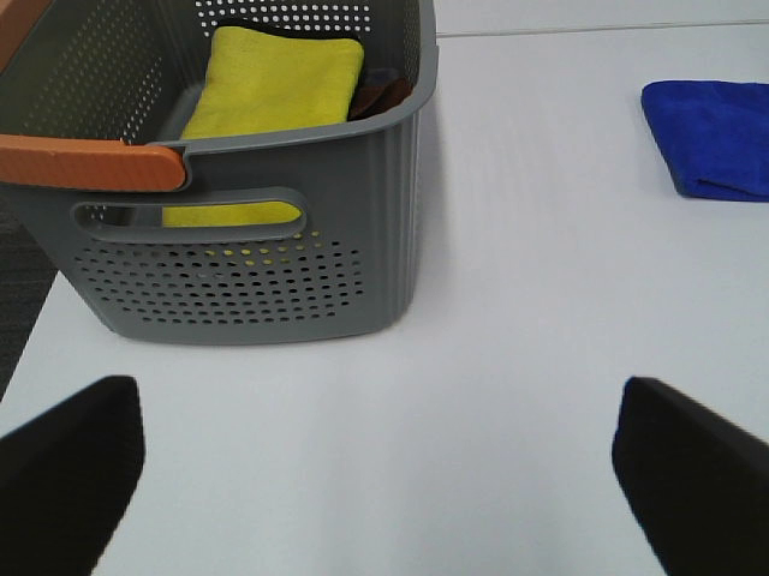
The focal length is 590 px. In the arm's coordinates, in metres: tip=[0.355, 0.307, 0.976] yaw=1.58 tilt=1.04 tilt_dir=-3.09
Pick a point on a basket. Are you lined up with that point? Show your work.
Basket: pixel (102, 77)
Where the gripper would land, going straight down: below the image
Error right in the image ~ -0.199 m
Error up in the image ~ 0.308 m
Image right, in the arm's axes = (cos(yaw), sin(yaw)) = (cos(1.58), sin(1.58)) = (-0.009, 1.000)
Image up, in the arm's axes = (-sin(yaw), cos(yaw)) = (-1.000, -0.009)
Move = error right * image right + error up * image up = -0.199 * (-0.009, 1.000) + 0.308 * (-1.000, -0.009) = (-0.306, -0.202) m
Target = tip + move = (0.355, 0.307) + (-0.306, -0.202) = (0.049, 0.105) m
Length of the move = sqrt((-0.306)**2 + (-0.202)**2) = 0.367 m
Lined up (within 0.02 m)? 0.367 >= 0.02, so no
